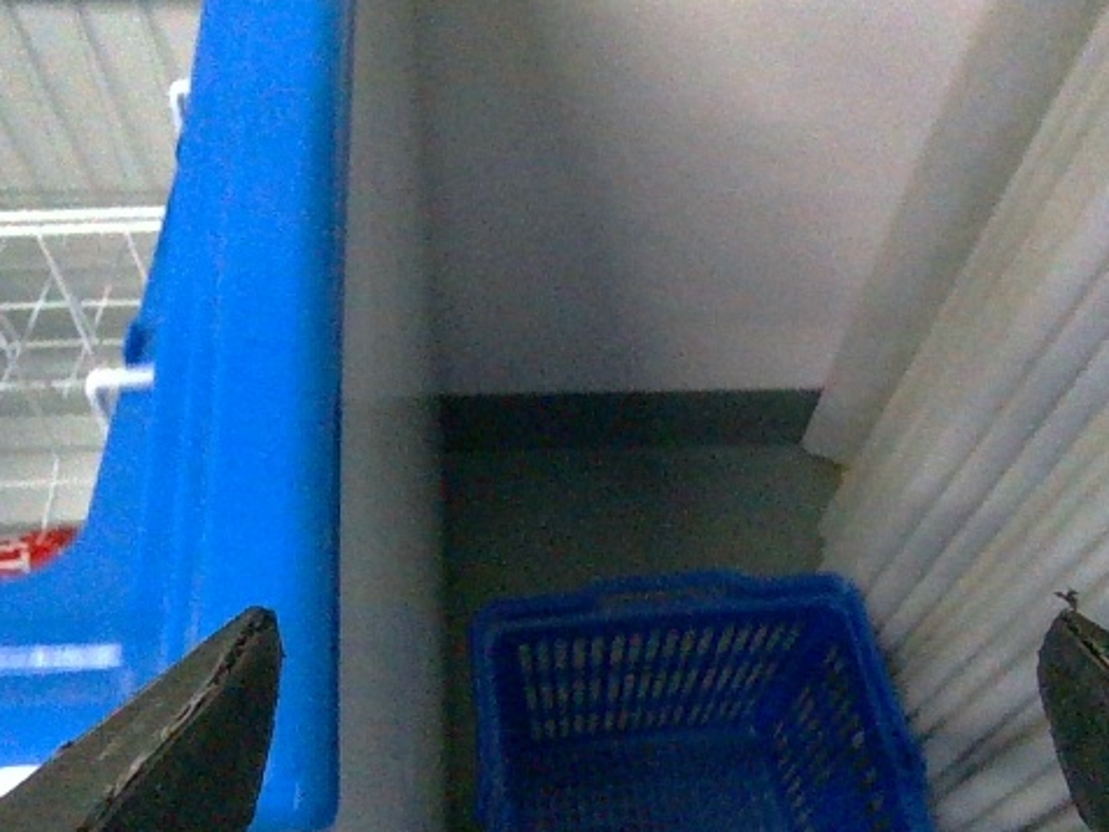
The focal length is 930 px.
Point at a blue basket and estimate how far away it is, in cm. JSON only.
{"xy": [702, 793], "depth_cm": 81.2}
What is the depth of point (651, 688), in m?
0.775
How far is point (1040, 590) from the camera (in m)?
0.589
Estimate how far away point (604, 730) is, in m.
0.814
